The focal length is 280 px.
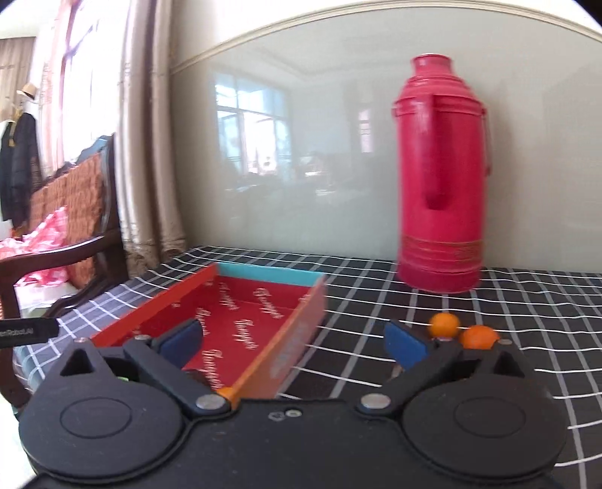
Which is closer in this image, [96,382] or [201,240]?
[96,382]

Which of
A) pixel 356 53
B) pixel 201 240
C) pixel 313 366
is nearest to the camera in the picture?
pixel 313 366

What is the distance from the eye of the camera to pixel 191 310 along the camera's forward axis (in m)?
0.34

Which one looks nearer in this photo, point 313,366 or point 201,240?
point 313,366

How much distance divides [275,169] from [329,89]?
20.9 centimetres

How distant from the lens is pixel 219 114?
0.62 meters

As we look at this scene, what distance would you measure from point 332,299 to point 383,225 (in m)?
0.21

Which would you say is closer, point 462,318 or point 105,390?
point 105,390

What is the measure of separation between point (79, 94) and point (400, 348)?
6.148 feet

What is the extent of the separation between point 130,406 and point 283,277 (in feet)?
1.01

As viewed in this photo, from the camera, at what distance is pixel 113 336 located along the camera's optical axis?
0.752 ft

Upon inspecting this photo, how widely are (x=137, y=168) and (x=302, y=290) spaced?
541 millimetres

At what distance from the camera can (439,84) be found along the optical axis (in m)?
0.29

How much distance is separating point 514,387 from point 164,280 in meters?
0.53

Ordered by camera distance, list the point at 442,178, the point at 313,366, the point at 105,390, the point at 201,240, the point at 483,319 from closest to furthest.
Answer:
the point at 105,390, the point at 313,366, the point at 483,319, the point at 442,178, the point at 201,240

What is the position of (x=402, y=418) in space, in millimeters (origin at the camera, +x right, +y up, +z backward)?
(23, -35, -49)

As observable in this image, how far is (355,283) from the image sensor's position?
42.9cm

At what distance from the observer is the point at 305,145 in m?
0.55

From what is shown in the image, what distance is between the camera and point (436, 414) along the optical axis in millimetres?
47

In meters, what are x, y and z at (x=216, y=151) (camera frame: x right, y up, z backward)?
(-0.192, 0.259, -0.649)

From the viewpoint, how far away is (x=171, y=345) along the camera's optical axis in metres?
0.09

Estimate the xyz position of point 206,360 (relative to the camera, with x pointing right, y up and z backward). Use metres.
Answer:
(-0.090, -0.109, -0.267)

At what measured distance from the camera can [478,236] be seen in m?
0.34
